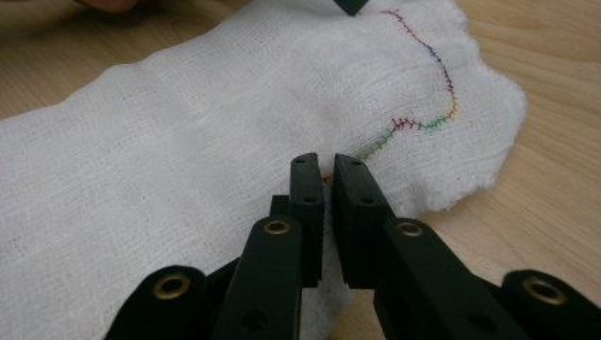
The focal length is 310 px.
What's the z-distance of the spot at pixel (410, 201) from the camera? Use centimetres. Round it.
10 centimetres.

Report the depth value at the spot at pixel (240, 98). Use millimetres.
134 millimetres.

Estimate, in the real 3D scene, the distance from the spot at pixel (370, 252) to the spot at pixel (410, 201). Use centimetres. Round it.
3 centimetres.

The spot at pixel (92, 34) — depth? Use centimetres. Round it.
18 centimetres.

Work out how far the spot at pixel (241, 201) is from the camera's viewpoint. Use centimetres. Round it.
10 centimetres.

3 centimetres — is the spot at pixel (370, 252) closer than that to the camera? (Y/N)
N.

